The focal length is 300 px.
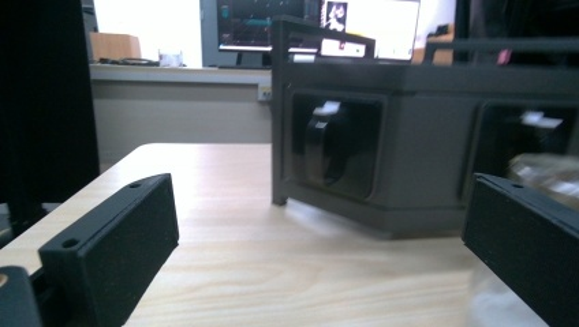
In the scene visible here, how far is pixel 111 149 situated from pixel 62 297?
1.830m

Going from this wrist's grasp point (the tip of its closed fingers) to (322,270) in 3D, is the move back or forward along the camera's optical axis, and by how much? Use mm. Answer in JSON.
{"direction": "forward", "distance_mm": 38}

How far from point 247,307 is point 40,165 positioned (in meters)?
1.309

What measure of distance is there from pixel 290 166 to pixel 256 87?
150.3 centimetres

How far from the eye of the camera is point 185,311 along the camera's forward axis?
122 millimetres

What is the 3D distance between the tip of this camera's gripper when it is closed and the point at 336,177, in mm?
63

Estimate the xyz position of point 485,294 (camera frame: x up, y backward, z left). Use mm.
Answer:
(-63, -140, -93)

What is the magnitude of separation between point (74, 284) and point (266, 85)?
1642 millimetres

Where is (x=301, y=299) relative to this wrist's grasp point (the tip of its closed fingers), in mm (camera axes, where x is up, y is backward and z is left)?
(-53, -18, 4)

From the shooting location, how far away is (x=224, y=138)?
170.1cm

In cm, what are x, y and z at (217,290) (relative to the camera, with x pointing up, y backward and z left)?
(-5.8, -13.4, 3.2)

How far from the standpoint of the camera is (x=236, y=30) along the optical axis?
182.7cm

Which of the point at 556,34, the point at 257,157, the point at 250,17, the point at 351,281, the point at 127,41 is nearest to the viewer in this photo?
the point at 351,281

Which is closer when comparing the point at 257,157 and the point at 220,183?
the point at 220,183

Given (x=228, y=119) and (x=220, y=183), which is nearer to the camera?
(x=220, y=183)

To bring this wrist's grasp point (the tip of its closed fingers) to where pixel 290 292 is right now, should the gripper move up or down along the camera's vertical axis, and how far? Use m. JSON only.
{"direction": "down", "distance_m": 0.051}

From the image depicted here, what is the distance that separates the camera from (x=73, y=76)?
3.509 ft

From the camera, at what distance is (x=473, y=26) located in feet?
4.678

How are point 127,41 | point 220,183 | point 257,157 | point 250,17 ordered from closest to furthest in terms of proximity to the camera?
point 220,183 < point 257,157 < point 250,17 < point 127,41

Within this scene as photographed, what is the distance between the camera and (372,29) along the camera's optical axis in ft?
6.051

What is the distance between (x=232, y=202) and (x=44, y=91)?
1243mm

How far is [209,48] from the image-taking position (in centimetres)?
256.4

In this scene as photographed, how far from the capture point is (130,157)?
1.029 feet

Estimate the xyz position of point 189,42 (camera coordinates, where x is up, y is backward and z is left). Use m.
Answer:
(1.250, -3.039, 1.033)

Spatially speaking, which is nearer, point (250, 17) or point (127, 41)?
point (250, 17)

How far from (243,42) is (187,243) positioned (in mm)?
1883

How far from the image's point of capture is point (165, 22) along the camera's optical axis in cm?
302.0
